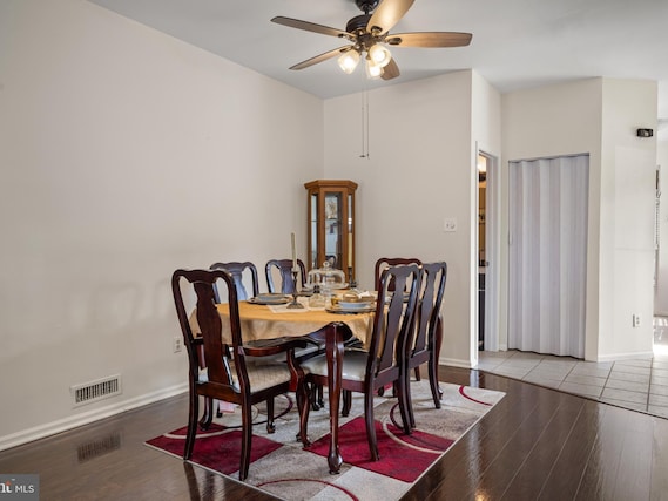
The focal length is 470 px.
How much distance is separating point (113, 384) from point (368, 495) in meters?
1.94

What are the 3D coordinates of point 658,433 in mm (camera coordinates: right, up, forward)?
(1902, -1075, 2789)

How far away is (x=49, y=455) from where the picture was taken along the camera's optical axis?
8.19 feet

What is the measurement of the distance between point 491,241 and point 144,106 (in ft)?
11.5

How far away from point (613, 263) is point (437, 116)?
2213 millimetres

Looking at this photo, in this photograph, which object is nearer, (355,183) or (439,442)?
(439,442)

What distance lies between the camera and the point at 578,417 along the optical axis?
10.0ft

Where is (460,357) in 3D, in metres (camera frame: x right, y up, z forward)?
(1.15, -0.97, 4.30)

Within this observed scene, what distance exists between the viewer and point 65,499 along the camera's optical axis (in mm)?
2059

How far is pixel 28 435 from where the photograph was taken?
2.68 m

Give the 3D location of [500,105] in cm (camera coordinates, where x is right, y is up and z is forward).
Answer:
(172, 150, 490)

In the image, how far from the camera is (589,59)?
397 centimetres

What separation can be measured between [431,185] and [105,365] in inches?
121

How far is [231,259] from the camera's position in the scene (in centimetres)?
405

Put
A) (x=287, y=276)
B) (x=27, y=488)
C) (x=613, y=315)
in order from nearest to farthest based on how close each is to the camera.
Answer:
(x=27, y=488)
(x=287, y=276)
(x=613, y=315)

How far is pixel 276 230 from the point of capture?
4.54 meters

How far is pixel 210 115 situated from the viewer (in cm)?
385

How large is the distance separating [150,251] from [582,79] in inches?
163

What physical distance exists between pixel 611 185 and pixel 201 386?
413 centimetres

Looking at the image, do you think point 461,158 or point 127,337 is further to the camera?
point 461,158

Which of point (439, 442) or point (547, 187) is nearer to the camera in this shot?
point (439, 442)

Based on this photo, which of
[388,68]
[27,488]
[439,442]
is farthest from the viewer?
[388,68]

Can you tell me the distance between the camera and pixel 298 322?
235 cm
